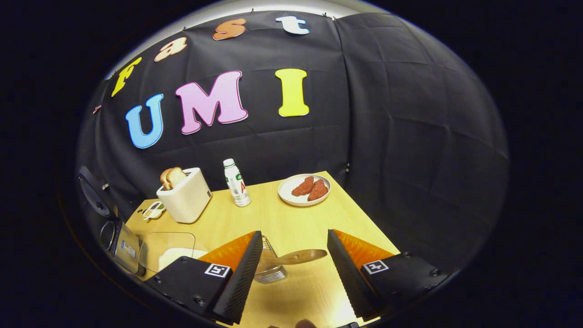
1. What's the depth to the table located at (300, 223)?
41.2 cm
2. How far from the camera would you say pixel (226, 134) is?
67.0 cm
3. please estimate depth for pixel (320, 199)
48.2 cm
